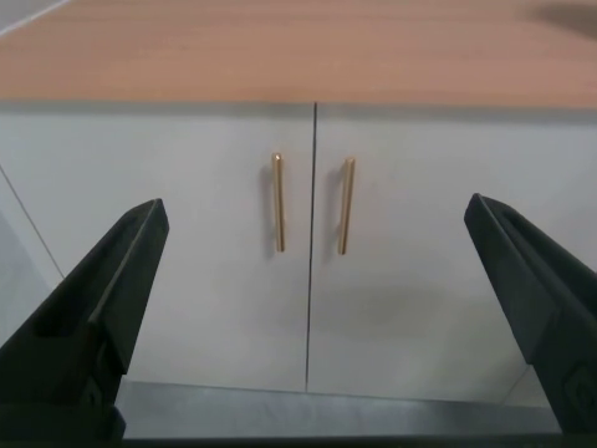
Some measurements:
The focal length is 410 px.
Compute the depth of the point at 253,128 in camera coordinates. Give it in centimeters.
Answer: The depth is 42.3 centimeters.
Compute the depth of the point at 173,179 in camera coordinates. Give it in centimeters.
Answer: The depth is 46.9 centimeters.
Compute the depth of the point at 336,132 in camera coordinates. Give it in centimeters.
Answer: The depth is 42.5 centimeters.
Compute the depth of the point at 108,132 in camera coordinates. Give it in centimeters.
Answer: The depth is 42.7 centimeters.
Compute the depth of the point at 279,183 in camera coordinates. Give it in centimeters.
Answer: The depth is 45.4 centimeters.
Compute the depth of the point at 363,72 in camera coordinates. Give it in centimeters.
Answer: The depth is 41.7 centimeters.
